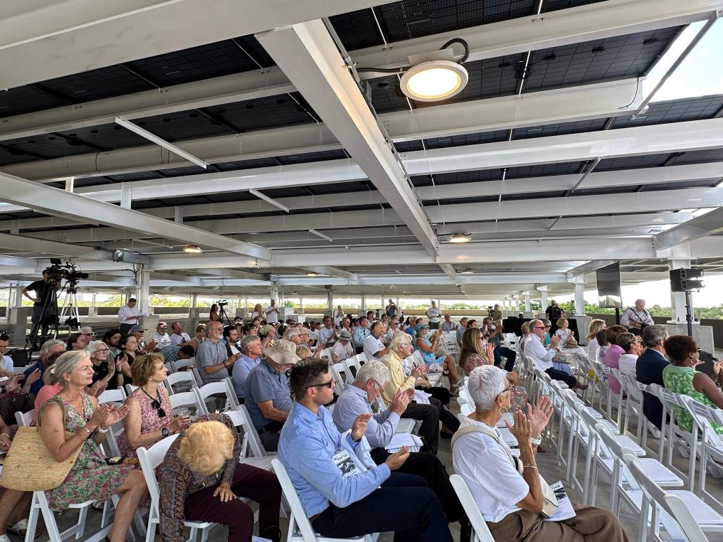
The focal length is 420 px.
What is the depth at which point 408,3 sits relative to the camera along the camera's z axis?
104 inches

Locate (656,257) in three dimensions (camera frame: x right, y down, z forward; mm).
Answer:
(6876, -306, 10147)

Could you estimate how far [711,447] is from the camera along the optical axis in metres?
3.18

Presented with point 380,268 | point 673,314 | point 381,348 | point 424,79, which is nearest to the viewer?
point 424,79

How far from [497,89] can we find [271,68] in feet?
6.20

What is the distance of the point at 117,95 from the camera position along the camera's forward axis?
3665 mm

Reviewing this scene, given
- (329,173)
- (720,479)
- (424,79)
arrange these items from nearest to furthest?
1. (424,79)
2. (720,479)
3. (329,173)

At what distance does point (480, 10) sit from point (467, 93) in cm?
99

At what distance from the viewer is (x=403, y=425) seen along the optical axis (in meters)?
3.61

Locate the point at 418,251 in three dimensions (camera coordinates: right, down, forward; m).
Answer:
(1.55, -0.53, 11.59)

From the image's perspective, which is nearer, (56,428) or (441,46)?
(56,428)

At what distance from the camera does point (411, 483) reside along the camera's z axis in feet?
7.45

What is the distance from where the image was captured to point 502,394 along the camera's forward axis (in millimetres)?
2126

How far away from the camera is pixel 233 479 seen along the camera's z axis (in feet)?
7.66

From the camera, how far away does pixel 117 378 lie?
4.29 meters

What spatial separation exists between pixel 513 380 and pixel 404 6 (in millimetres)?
3752

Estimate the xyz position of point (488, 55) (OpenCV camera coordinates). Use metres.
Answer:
(0.83, -1.42, 2.80)

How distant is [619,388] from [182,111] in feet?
18.8

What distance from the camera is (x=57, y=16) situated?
7.04 feet

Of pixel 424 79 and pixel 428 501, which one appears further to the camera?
pixel 424 79

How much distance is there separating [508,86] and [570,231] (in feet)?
23.7

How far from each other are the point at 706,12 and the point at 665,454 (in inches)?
158

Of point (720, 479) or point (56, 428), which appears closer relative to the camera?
point (56, 428)
